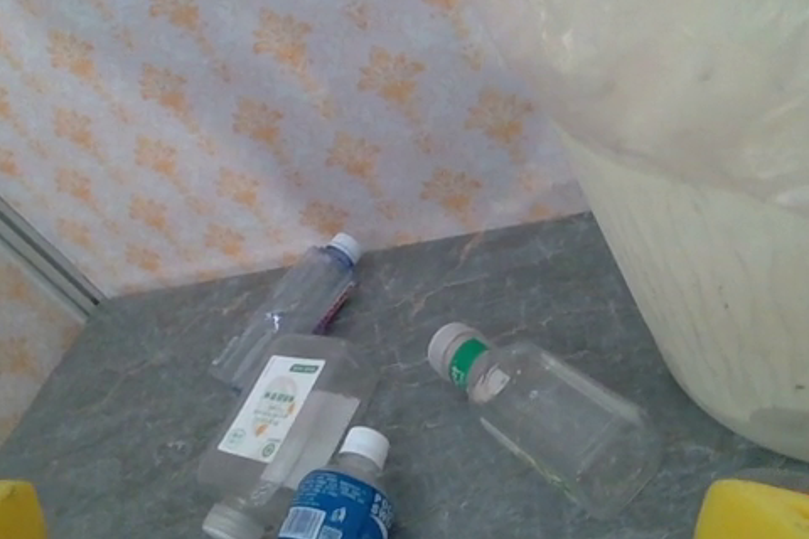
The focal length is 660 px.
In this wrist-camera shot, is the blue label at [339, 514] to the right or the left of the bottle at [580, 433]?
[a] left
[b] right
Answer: a
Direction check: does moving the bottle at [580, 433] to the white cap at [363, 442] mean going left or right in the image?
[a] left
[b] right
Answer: a
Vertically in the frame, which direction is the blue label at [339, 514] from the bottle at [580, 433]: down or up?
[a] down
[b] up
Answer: a
